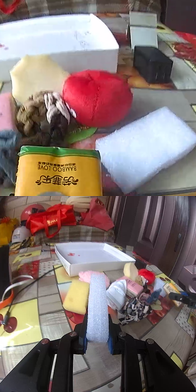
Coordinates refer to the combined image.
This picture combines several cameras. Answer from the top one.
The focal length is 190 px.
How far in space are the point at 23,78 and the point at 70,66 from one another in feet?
0.299

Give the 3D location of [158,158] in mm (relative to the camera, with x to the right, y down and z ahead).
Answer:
(50, 45, 144)

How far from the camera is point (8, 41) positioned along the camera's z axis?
422mm

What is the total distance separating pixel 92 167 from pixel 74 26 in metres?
0.435

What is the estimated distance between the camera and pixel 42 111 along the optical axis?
180 millimetres

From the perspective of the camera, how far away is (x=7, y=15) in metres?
0.713

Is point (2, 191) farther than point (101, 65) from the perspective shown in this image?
No

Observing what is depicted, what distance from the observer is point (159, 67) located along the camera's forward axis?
0.882 ft

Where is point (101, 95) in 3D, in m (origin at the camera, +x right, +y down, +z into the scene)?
(0.003, -0.002, 0.167)

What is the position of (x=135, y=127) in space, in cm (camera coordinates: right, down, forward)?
(3.3, 2.5, 16.8)

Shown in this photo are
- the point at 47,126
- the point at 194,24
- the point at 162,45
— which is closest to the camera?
the point at 47,126

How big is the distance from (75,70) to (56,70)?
0.246ft

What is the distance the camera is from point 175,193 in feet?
0.451

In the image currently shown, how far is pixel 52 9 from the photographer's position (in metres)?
0.725

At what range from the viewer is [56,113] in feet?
0.581

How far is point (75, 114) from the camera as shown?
17.7 cm

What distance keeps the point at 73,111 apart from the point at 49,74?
0.184ft

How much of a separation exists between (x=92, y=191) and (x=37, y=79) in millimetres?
143

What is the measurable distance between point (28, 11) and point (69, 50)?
502 millimetres

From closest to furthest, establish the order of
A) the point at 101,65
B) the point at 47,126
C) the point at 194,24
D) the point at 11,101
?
the point at 47,126 → the point at 11,101 → the point at 101,65 → the point at 194,24

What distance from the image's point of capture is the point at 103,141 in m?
0.156

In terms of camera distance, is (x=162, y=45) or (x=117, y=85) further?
(x=162, y=45)
